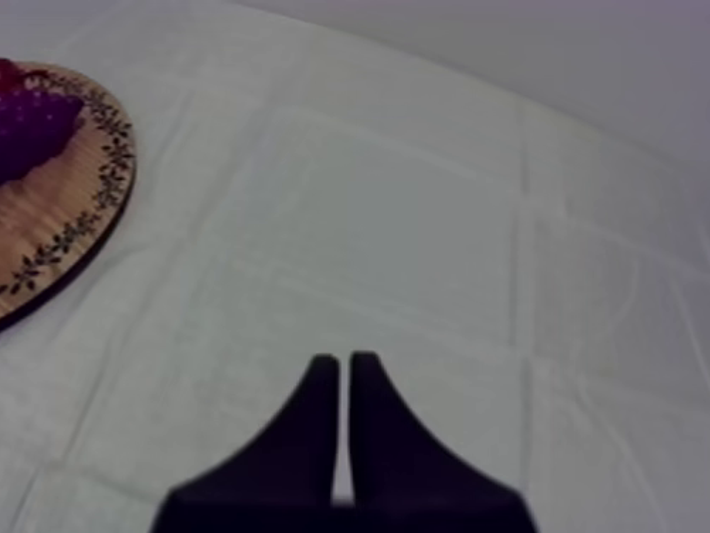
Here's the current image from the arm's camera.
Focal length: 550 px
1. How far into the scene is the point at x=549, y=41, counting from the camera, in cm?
Approximately 57.3 centimeters.
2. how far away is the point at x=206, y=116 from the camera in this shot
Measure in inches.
Approximately 17.0 inches.
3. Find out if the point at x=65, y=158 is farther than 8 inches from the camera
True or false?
True.
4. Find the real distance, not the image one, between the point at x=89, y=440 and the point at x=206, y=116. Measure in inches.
Approximately 11.1 inches.
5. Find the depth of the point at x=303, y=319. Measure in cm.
Approximately 32.5 centimeters.
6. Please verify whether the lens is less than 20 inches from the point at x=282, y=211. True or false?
True.
